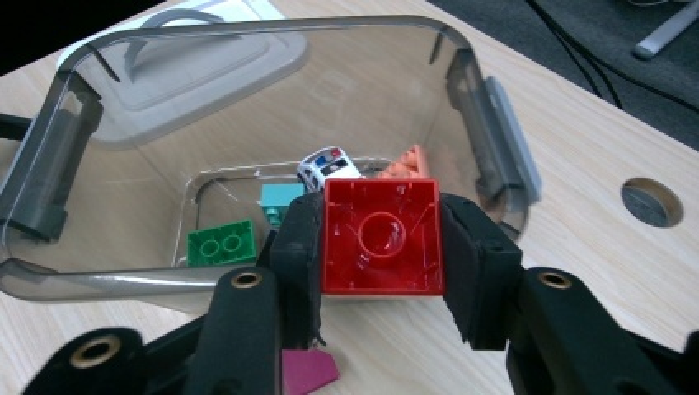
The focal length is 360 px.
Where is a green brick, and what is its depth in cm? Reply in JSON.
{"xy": [218, 242], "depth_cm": 26.0}
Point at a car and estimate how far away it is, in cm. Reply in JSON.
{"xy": [330, 163], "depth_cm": 27.1}
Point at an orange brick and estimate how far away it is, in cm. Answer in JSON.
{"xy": [406, 165], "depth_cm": 26.0}
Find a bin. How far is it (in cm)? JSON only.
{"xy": [98, 180], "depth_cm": 21.6}
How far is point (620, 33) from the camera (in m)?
1.400
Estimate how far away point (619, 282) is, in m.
0.272
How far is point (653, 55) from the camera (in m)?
1.301
